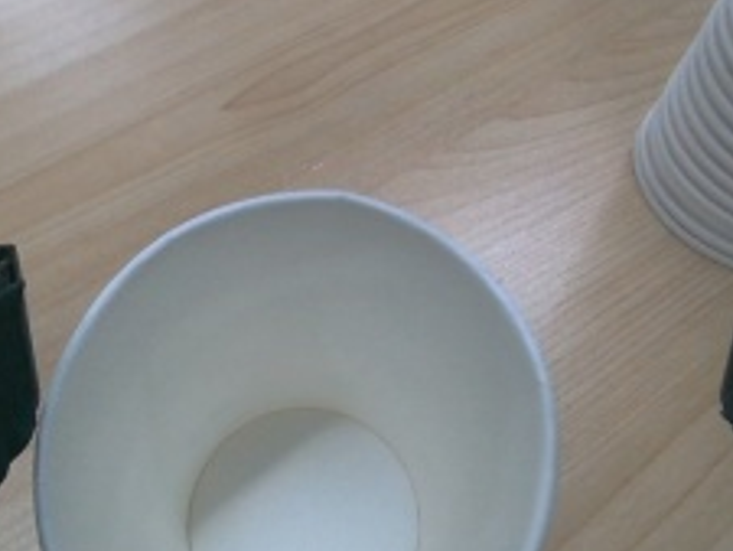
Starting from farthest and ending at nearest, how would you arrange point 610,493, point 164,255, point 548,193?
1. point 548,193
2. point 610,493
3. point 164,255

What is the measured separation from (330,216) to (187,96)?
0.132 meters

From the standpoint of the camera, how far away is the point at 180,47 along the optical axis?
9.42 inches

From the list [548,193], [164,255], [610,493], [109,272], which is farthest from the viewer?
[548,193]

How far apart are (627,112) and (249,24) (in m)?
0.132

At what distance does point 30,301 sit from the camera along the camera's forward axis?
18.9 centimetres

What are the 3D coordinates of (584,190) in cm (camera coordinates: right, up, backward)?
(6.6, 2.6, -21.9)

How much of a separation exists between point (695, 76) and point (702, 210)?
0.119 feet

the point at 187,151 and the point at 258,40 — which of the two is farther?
the point at 258,40

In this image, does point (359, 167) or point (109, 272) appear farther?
point (359, 167)

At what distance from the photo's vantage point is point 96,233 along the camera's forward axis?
20.1 centimetres

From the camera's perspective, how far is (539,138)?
228mm

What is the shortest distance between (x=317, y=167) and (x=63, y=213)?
0.251 ft

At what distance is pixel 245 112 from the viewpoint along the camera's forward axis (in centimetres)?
22.6

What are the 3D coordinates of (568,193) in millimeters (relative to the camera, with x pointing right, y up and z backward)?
(61, 25, -218)

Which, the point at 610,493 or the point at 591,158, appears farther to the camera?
the point at 591,158

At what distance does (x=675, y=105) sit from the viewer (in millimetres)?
201

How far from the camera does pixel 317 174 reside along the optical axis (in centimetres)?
21.6

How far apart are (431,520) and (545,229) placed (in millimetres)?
95

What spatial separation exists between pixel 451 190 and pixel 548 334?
0.053 metres

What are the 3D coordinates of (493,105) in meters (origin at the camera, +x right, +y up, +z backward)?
(0.041, 0.055, -0.234)

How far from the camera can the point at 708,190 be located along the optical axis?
194 mm

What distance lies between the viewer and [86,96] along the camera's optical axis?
0.226 m
